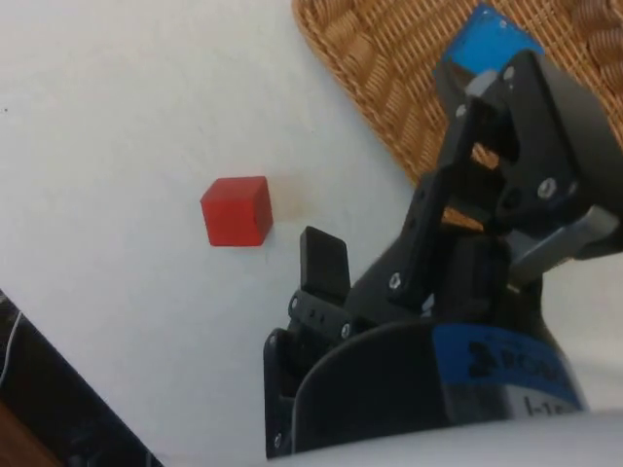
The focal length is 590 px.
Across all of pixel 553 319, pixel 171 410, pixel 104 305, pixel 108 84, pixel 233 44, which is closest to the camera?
pixel 233 44

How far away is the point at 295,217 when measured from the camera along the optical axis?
0.570 meters

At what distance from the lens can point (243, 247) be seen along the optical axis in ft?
1.958

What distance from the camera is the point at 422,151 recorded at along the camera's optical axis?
472 mm

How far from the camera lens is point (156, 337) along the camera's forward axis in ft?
2.219

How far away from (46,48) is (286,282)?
0.309 metres

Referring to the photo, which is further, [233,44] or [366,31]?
[233,44]

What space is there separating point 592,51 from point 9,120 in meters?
0.514

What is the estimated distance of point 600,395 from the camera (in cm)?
61.1

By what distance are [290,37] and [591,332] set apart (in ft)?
1.294

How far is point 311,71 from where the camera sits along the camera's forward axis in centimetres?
49.9

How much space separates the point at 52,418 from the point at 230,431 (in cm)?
103.1

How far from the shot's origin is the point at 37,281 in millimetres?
665

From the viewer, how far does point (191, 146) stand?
1.810 feet

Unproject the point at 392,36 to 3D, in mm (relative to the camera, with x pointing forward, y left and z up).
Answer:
(462, -61, 161)

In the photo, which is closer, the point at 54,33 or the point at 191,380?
the point at 54,33

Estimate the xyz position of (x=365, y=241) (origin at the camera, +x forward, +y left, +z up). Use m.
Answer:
(0.571, -0.050, 0.002)

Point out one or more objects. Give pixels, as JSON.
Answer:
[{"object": "blue label", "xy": [507, 357]}]
